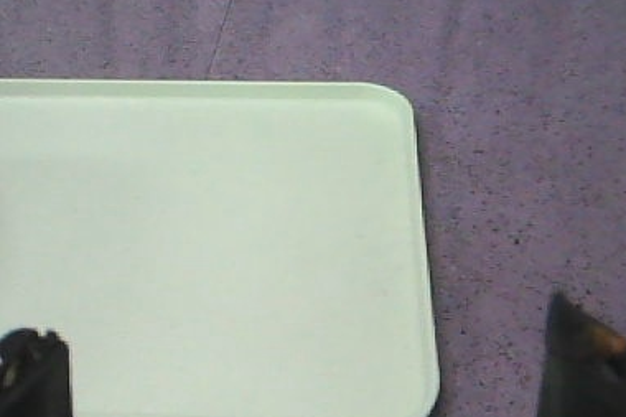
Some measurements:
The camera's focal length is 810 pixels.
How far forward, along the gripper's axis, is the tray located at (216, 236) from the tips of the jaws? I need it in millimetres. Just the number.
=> 284
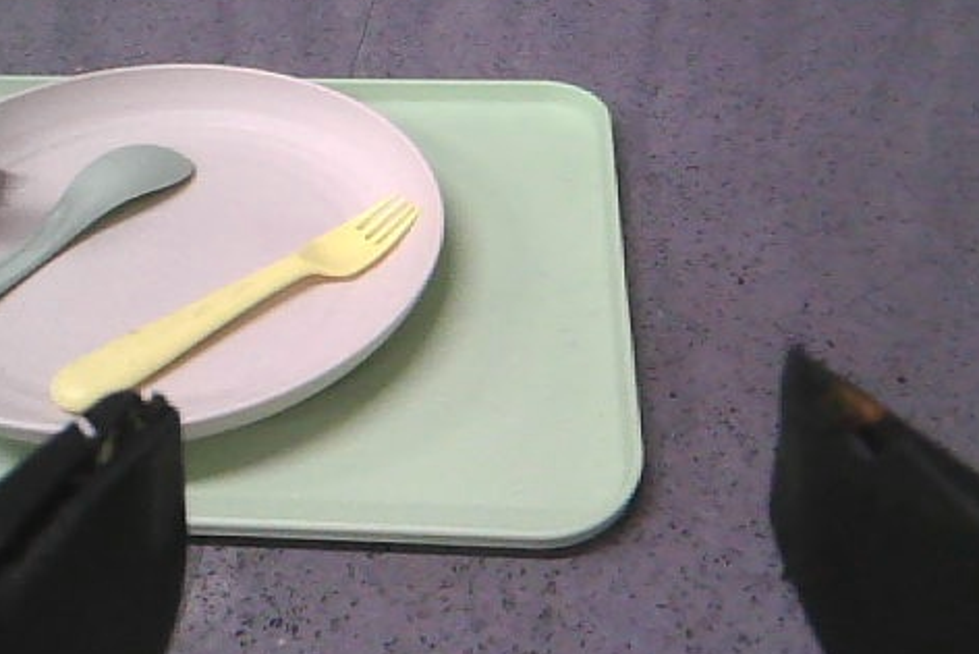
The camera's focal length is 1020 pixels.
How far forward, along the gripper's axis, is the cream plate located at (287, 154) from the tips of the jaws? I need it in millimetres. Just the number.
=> 363
